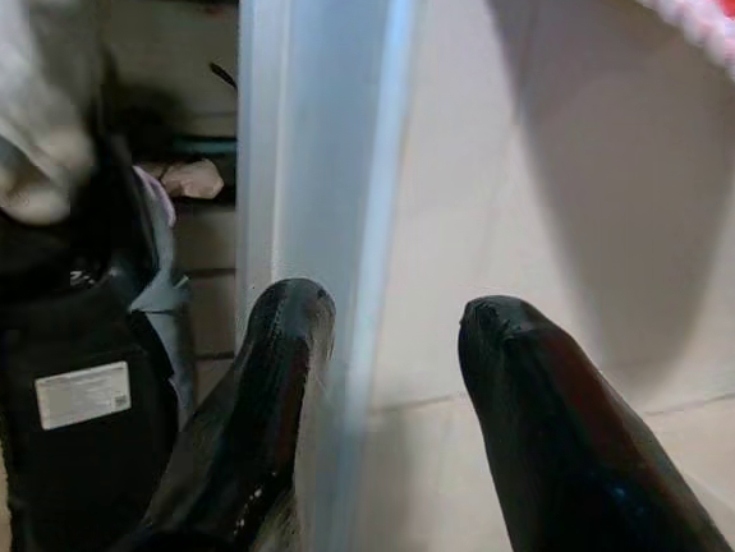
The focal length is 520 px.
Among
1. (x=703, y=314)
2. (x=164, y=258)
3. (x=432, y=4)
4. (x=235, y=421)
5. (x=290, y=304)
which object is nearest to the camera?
(x=235, y=421)

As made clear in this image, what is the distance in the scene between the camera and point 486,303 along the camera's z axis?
98 mm

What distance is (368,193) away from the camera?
213 mm

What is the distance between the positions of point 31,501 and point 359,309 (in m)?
0.385

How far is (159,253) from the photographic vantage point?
0.458 metres

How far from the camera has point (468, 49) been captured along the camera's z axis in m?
0.198

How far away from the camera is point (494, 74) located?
0.205m

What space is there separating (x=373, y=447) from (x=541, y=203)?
14.4 centimetres

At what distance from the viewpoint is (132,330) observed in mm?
422

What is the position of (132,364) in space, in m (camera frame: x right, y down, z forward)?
(-0.198, 0.075, 0.429)

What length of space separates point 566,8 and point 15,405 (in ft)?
1.485

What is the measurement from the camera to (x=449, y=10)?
18.9 cm

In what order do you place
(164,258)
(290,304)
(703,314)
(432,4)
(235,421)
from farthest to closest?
1. (164,258)
2. (703,314)
3. (432,4)
4. (290,304)
5. (235,421)

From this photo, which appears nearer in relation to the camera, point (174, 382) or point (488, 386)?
point (488, 386)

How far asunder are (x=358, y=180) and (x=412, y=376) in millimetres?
99

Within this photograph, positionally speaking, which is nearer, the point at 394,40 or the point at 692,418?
the point at 394,40

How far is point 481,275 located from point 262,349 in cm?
18.4

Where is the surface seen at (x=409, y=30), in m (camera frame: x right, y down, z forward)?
(0.015, -0.091, 0.188)

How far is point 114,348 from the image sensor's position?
1.370 ft

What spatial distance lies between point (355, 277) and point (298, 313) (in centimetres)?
14.4

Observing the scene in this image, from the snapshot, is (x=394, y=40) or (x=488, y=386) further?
(x=394, y=40)

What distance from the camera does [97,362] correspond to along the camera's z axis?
1.359 ft

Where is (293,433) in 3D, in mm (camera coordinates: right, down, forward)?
(-9, 19, 61)
